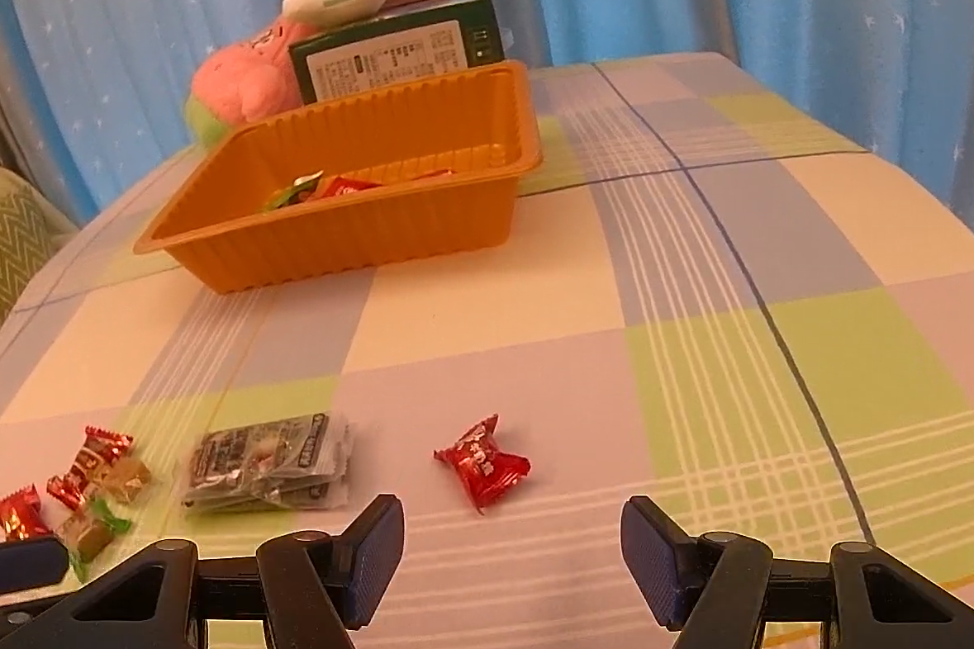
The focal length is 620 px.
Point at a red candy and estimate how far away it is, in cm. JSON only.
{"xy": [483, 469], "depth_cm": 23.0}
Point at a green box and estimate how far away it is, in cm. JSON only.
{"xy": [420, 40], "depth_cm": 52.7}
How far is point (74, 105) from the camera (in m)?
1.079
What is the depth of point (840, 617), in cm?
6.6
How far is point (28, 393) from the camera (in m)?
0.361
